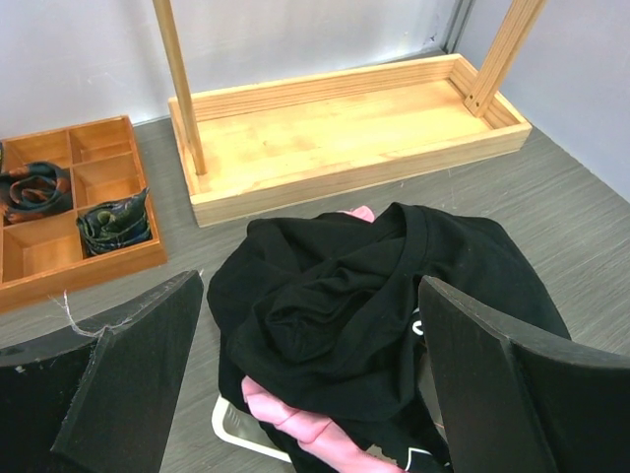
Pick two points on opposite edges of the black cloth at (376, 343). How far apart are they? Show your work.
True span: about 18.0 cm
Endpoints: (345, 429), (427, 208)
Apparent span = sqrt((427 - 345)^2 + (429 - 208)^2) = 236 px
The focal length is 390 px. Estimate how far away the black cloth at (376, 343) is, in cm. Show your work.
Distance = focal length * true span / apparent span = 390 * 18.0 / 236 = 29.7 cm
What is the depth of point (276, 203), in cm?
56.1
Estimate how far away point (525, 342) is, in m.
0.082
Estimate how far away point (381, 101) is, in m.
0.731
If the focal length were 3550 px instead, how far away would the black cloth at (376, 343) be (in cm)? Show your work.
Distance = focal length * true span / apparent span = 3550 * 18.0 / 236 = 270.8 cm
